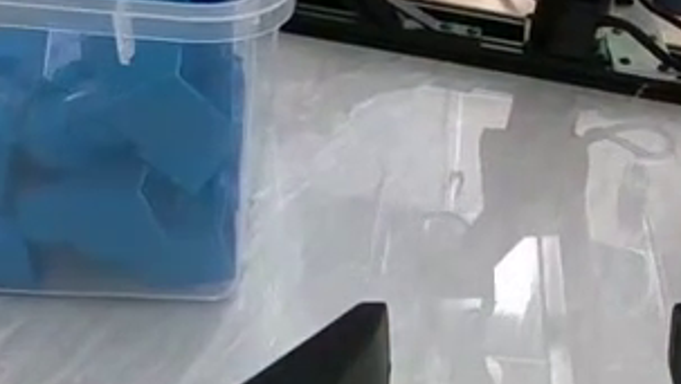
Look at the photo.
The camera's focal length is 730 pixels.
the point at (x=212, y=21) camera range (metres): 0.249
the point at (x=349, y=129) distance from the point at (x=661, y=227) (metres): 0.208
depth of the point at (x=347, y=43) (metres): 0.574
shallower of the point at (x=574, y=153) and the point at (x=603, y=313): point at (x=603, y=313)
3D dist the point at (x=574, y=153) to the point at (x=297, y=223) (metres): 0.201
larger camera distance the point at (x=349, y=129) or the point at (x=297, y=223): point at (x=349, y=129)
